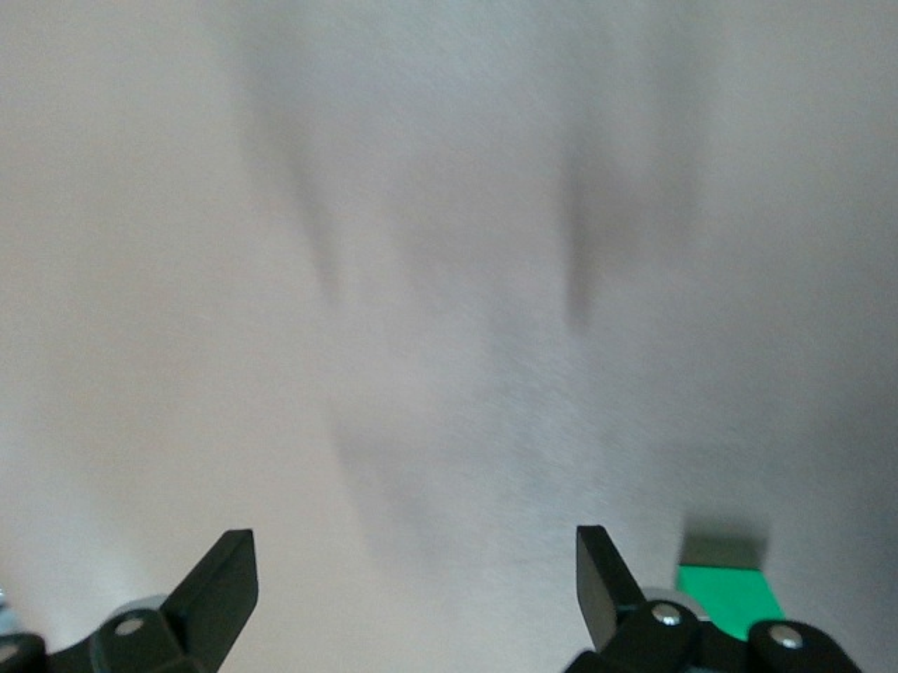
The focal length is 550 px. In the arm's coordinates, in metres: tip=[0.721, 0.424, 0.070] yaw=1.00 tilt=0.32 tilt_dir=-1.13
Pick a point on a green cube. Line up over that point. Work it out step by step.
Green cube: pixel (727, 588)
Going straight down, the gripper lands at: (452, 423)
Gap right in the picture ≈ 0.113 m
Gap up in the picture ≈ -0.058 m
Picture right, in the arm's axes = (cos(yaw), sin(yaw)) = (cos(1.00), sin(1.00)) = (0.540, 0.841)
Picture up, in the arm's axes = (-sin(yaw), cos(yaw)) = (-0.841, 0.540)
Move = gap right × picture right + gap up × picture up = 0.113 × (0.540, 0.841) + (-0.058) × (-0.841, 0.540) = (0.110, 0.064) m
New position = tip + move = (0.721, 0.424) + (0.110, 0.064) = (0.831, 0.488) m
Distance to move = √(0.110² + 0.064²) = 0.127 m
Lined up already (within 0.02 m)? 0.127 ≥ 0.02, so no
